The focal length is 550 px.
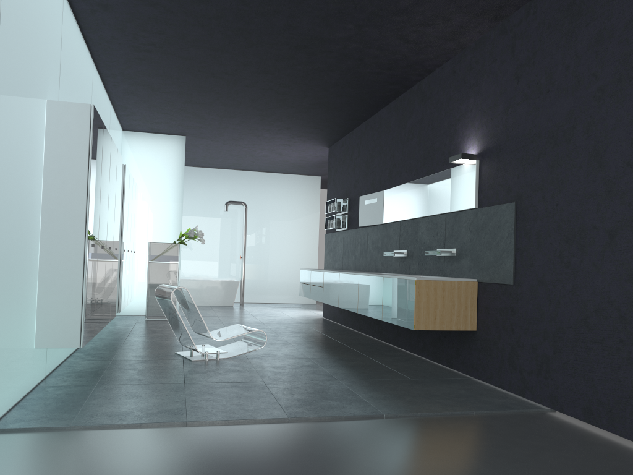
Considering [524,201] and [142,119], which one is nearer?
[524,201]

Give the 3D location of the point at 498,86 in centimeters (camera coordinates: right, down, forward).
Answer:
(191, -171, 575)

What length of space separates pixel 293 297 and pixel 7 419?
12121mm

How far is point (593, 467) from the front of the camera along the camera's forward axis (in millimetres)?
3420

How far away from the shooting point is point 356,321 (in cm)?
990

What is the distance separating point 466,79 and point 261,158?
26.1 ft

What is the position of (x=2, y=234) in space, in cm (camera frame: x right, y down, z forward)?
(-219, -11, 382)

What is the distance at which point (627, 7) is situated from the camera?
4.11m

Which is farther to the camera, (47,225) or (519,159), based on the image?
(519,159)

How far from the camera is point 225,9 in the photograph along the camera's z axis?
568 cm

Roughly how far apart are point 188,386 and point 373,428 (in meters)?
1.94

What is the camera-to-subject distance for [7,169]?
12.7 feet

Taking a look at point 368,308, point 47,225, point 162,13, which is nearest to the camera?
point 47,225

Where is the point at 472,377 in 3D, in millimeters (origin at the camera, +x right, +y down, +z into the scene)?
(1718, 1410, 6034)

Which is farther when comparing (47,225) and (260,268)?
(260,268)

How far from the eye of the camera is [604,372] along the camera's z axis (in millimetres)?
4175

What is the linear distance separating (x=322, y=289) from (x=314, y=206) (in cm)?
698

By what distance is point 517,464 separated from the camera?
343 cm

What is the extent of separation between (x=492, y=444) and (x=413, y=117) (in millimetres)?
5154

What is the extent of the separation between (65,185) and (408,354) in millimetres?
4765

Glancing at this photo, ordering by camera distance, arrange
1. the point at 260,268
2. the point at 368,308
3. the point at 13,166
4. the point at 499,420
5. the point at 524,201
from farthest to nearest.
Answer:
the point at 260,268 > the point at 368,308 > the point at 524,201 > the point at 499,420 > the point at 13,166

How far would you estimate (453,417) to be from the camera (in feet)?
14.6

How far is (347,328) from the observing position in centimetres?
1032
